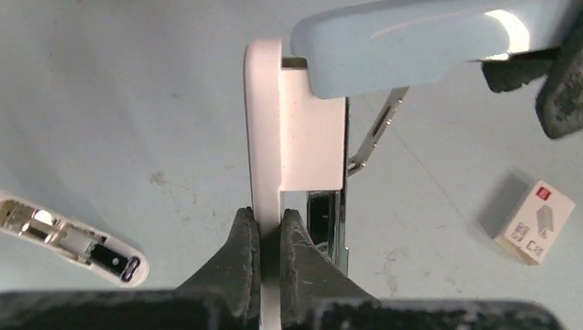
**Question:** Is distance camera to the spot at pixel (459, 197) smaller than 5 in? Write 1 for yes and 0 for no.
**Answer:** 0

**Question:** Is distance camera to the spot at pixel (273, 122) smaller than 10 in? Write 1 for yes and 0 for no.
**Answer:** 1

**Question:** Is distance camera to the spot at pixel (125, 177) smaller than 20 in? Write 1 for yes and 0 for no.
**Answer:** 1

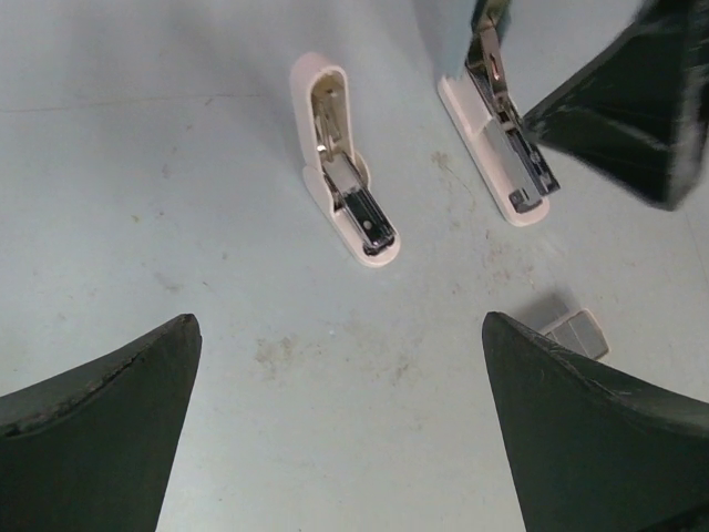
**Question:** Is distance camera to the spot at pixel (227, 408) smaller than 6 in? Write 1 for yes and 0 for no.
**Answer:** 0

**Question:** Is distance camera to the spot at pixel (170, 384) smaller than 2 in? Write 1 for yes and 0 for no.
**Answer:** 0

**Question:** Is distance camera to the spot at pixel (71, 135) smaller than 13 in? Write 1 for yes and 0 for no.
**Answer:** 1

